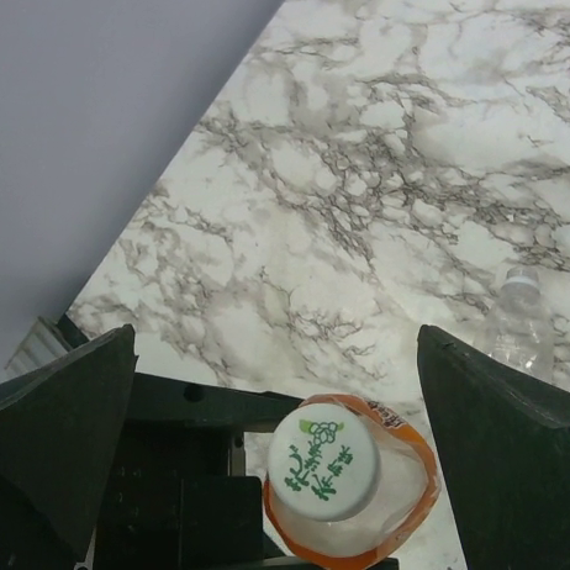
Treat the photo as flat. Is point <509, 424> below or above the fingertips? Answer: In the photo, point <509, 424> is below the fingertips.
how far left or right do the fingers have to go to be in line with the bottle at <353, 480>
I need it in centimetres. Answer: My estimate is 2.1 centimetres right.
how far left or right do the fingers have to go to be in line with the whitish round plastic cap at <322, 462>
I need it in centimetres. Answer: My estimate is 1.3 centimetres right.
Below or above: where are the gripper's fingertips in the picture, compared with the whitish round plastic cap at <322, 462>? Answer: In the picture, the gripper's fingertips are above the whitish round plastic cap at <322, 462>.
